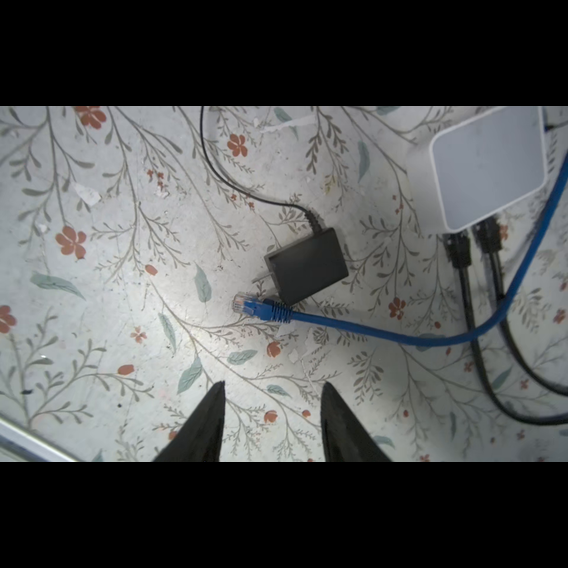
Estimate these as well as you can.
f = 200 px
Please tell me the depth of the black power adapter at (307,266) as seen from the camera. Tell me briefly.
Approximately 13.4 cm.
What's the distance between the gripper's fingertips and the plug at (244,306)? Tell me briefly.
approx 6.3 cm
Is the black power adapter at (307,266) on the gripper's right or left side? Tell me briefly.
The black power adapter at (307,266)? right.
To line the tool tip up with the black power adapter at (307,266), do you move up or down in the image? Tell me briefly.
It has to go up to point at the black power adapter at (307,266).
